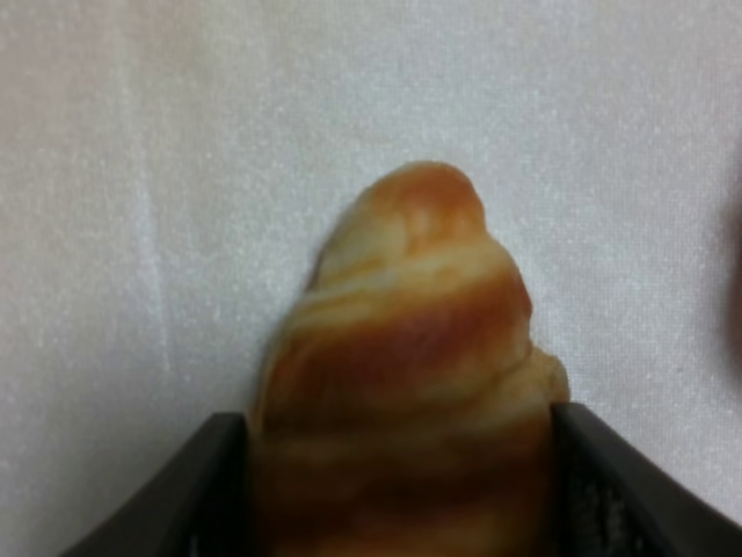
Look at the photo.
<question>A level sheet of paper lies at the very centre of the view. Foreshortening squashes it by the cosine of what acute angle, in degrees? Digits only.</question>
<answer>11</answer>
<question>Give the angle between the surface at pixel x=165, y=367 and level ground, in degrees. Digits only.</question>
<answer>0</answer>
